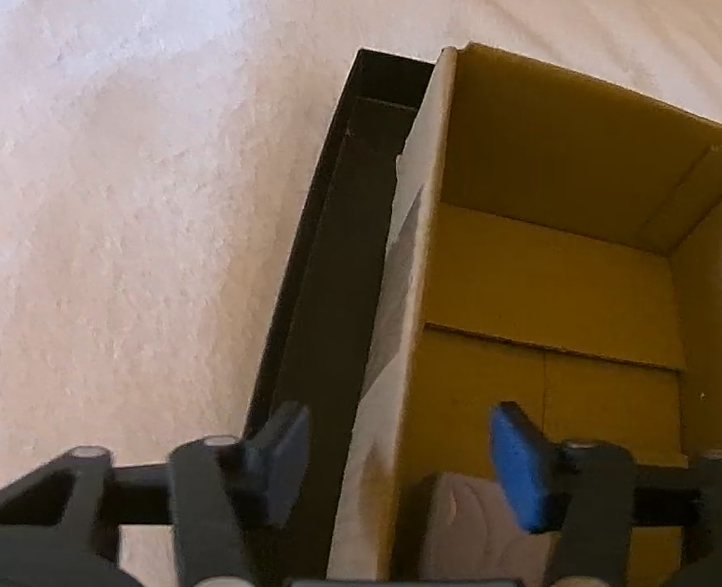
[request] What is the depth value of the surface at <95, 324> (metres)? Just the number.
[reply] 0.250
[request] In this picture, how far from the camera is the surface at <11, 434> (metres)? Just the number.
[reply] 0.221
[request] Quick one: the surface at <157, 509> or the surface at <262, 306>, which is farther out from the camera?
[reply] surface at <262, 306>
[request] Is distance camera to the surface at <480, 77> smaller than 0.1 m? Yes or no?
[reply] No
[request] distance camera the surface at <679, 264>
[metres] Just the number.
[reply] 0.286
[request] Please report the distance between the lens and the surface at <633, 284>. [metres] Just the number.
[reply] 0.287
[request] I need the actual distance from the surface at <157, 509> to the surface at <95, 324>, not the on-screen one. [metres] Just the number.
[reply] 0.176
